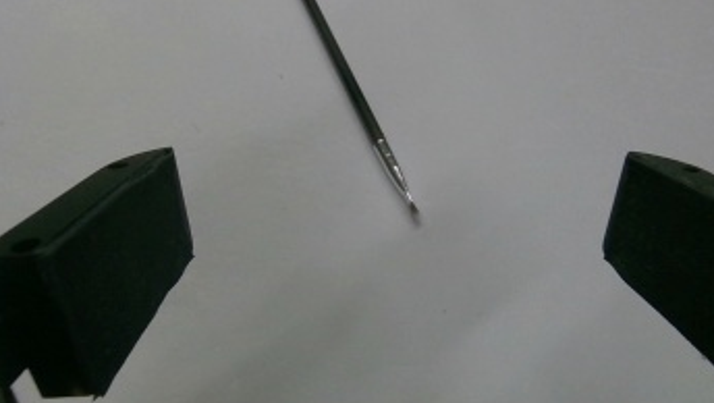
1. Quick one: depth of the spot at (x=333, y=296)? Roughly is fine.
16 cm.
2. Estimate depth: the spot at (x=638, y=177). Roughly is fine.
8 cm.
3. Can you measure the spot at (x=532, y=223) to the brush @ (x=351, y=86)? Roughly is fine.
10 cm.
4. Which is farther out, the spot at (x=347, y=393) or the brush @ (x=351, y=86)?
The brush @ (x=351, y=86).
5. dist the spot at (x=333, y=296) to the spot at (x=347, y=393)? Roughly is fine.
3 cm.
